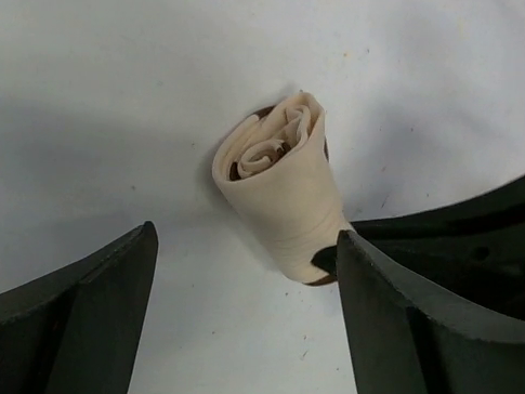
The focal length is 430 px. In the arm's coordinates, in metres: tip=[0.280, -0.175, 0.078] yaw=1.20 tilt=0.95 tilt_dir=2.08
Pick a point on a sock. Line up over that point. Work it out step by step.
Sock: at (270, 168)
Where the gripper would land: (154, 201)
Gap right in the image ~ 0.034 m
Gap up in the image ~ 0.017 m
Image right, in the arm's axes = (cos(yaw), sin(yaw)) = (cos(1.20), sin(1.20)) = (0.362, 0.932)
Image up, in the arm's axes = (-sin(yaw), cos(yaw)) = (-0.932, 0.362)
Move = gap right * image right + gap up * image up = 0.034 * (0.362, 0.932) + 0.017 * (-0.932, 0.362) = (-0.004, 0.038) m
Target = tip + move = (0.280, -0.175) + (-0.004, 0.038) = (0.276, -0.137) m
Length of the move = sqrt((-0.004)**2 + 0.038**2) = 0.038 m
Lined up before the move (within 0.02 m)? 0.038 >= 0.02, so no
